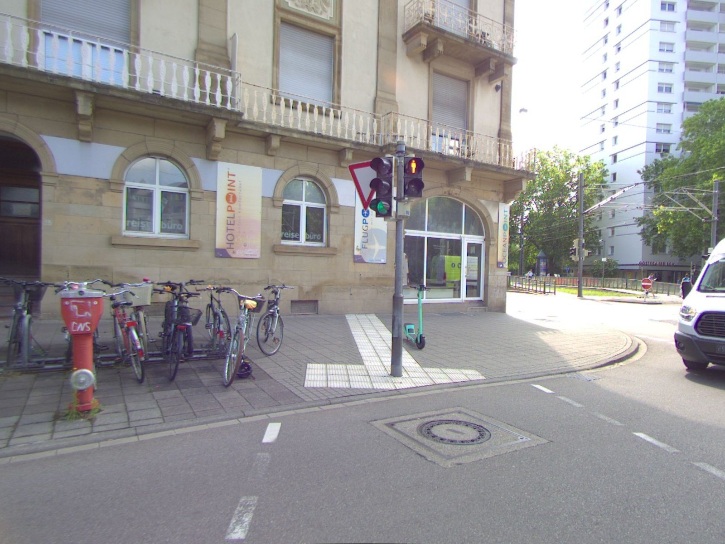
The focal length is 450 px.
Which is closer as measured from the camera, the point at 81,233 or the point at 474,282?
the point at 81,233

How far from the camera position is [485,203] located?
15534 millimetres

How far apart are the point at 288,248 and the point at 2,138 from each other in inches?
284

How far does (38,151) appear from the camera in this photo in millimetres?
8977

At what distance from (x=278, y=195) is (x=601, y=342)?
8.28 metres

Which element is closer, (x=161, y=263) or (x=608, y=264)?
(x=161, y=263)

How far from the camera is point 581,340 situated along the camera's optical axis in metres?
9.68

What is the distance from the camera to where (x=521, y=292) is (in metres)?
30.5

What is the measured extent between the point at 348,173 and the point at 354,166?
15 centimetres

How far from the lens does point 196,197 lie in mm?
10563

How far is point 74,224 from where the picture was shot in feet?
30.6

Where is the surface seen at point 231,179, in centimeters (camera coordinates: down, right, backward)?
(-217, -319, -1094)

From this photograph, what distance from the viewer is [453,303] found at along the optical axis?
582 inches

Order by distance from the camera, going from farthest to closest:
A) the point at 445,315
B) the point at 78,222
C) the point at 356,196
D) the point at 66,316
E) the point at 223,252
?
the point at 445,315, the point at 223,252, the point at 78,222, the point at 356,196, the point at 66,316

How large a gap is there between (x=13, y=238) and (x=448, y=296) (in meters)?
12.2

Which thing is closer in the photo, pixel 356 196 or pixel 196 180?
pixel 356 196

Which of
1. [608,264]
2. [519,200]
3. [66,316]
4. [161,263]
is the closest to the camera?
[66,316]

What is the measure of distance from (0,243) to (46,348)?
20.4ft

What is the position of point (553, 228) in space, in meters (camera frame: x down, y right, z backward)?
(-6.41, 29.14, -67.87)

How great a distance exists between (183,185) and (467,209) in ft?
30.6

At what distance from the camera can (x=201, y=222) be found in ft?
34.9

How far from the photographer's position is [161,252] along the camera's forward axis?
10.2 metres

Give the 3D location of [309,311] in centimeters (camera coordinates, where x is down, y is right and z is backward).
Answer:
(103, -144, -1209)
